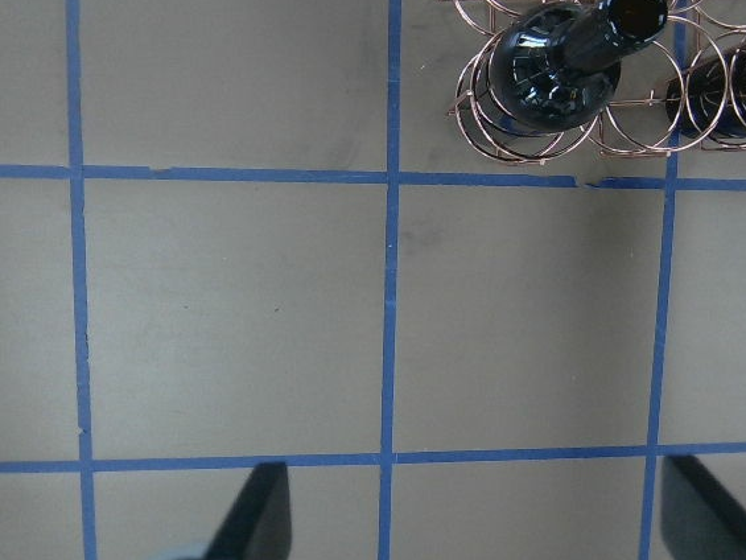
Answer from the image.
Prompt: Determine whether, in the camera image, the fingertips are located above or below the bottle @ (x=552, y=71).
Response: below

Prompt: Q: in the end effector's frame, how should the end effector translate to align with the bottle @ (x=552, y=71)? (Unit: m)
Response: 0.054 to the right; 0.135 up

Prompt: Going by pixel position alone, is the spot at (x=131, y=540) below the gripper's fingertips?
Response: yes

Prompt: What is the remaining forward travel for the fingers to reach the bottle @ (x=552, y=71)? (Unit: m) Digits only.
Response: 0.172

